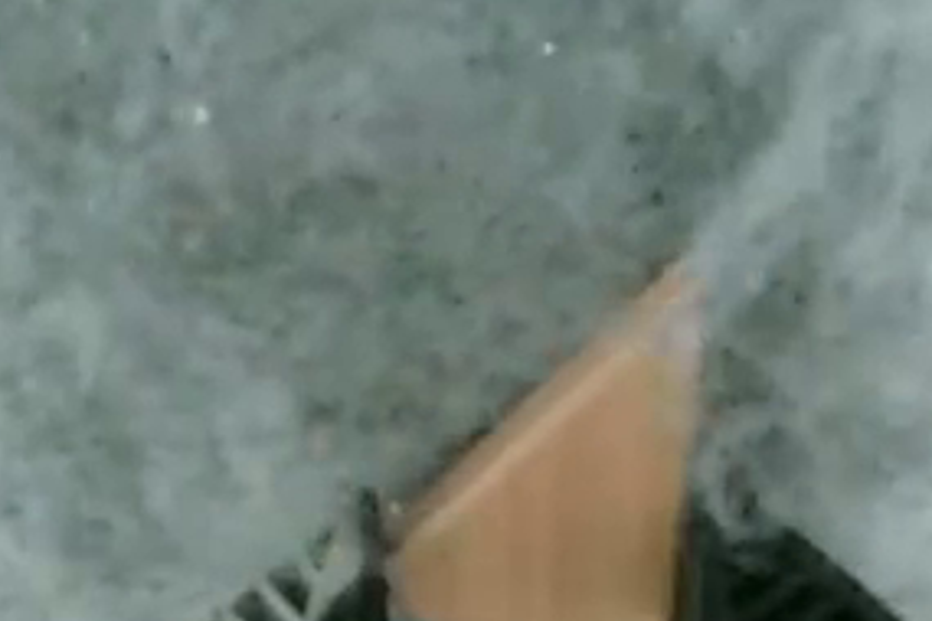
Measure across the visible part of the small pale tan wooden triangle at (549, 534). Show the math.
Physical size ≈ 2.2 cm
Opposite edges: (397, 522), (677, 544)
Size in the image = √((677 - 397)² + (544 - 522)²) = 281 px
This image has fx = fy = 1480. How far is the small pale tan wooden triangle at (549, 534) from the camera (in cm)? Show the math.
Distance from the camera = focal length · physical size / size in the image = 1480 · 2.2 / 281 = 11.6 cm
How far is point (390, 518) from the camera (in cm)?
12.1
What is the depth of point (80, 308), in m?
0.118
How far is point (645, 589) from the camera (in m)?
0.115
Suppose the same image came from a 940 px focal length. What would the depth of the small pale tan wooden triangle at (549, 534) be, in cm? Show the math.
Distance from the camera = focal length · physical size / size in the image = 940 · 2.2 / 281 = 7.4 cm
